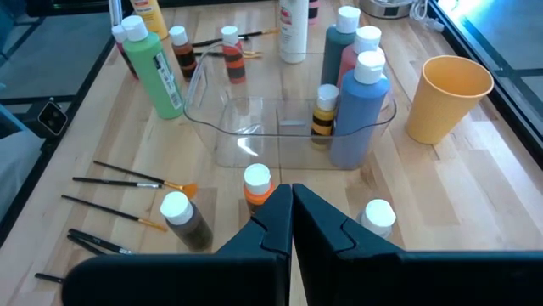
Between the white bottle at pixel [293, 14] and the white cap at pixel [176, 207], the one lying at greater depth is the white bottle.
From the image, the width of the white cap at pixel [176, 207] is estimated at 3.2 cm.
